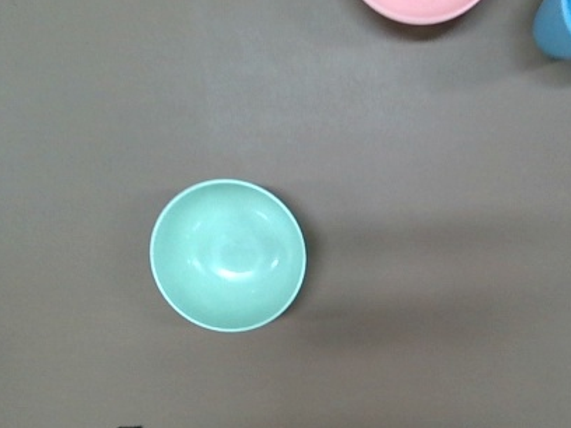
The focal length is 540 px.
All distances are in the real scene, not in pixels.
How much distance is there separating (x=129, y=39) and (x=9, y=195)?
189 mm

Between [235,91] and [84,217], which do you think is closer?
[235,91]

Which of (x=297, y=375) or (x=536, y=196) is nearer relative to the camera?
(x=536, y=196)

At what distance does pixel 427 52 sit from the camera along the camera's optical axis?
48.1 cm

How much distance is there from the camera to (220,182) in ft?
1.561

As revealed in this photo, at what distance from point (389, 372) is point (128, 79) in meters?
0.373

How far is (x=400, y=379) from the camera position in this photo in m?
0.523

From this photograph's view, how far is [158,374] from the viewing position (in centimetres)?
55.5

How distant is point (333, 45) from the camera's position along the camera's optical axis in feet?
1.612

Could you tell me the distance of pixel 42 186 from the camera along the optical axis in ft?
1.781

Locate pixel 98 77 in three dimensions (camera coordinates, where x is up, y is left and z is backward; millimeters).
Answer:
(124, 169, -522)

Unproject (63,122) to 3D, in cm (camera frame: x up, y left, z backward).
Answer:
(8.4, 20.4, -53.2)

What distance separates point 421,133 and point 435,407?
27.2 cm

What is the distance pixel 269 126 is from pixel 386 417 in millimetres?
310

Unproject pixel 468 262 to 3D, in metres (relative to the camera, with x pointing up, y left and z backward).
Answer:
(-0.046, -0.174, -0.500)

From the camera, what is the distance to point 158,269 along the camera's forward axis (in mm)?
493

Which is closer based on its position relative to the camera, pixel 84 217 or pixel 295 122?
pixel 295 122

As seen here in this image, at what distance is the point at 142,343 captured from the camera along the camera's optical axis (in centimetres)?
55.3

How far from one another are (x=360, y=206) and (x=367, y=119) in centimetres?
8.0

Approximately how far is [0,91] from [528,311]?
0.538 meters

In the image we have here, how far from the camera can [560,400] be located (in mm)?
505
